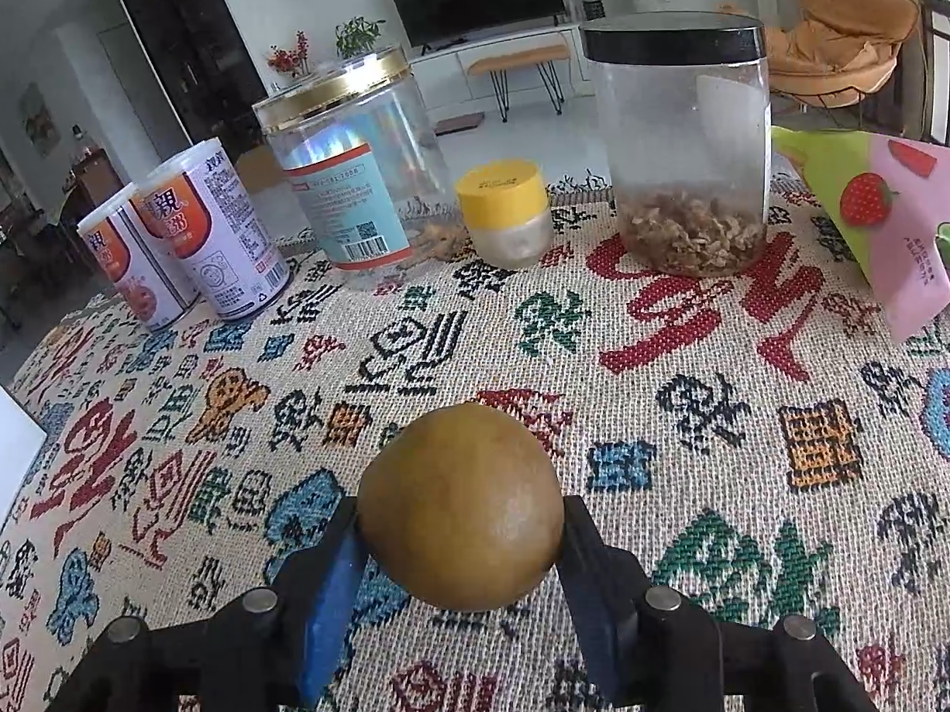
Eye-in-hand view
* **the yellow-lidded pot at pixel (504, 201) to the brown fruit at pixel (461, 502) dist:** 6.3 inches
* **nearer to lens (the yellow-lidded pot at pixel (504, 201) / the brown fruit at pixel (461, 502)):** the brown fruit
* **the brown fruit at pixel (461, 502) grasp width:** 1.8 inches
